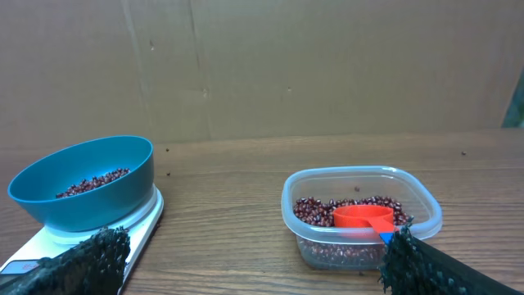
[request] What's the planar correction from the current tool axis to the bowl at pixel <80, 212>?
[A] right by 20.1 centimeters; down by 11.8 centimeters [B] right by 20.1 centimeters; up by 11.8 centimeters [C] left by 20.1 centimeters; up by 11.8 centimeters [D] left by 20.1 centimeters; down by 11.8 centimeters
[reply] [D]
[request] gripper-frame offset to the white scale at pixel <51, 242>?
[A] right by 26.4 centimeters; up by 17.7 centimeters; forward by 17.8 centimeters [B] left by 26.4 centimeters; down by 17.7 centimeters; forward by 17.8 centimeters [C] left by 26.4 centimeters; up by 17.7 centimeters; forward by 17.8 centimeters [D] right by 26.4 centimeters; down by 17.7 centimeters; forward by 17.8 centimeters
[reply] [B]
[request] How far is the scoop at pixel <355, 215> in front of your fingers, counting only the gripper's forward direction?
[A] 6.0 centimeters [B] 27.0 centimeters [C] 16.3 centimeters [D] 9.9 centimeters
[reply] [C]
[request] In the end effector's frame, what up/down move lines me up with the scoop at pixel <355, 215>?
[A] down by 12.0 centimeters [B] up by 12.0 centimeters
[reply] [A]
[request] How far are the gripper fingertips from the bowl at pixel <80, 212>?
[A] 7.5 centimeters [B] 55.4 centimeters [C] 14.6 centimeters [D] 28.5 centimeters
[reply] [D]
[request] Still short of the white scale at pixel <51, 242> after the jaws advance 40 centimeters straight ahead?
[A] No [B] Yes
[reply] [A]
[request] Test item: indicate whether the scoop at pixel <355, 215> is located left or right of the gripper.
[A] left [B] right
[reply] [B]
